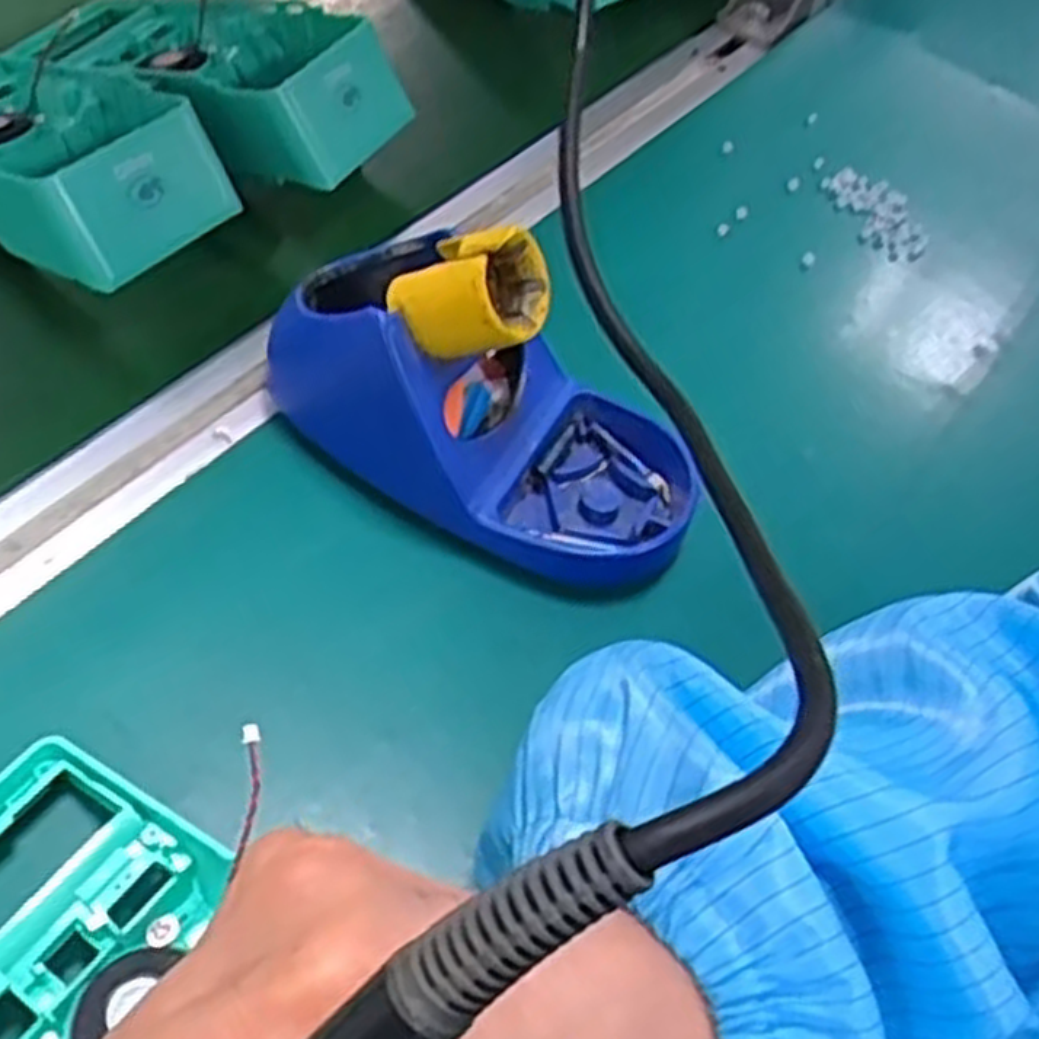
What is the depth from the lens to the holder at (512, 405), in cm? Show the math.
Edge pixels: (319, 267), (650, 583)
Physical size across the view ≈ 15.2 cm
Apparent size = √((650 - 319)² + (583 - 267)²) = 458 px
Focal length ≈ 1120 px
Distance = focal length · physical size / apparent size = 1120 · 15.2 / 458 = 37.2 cm
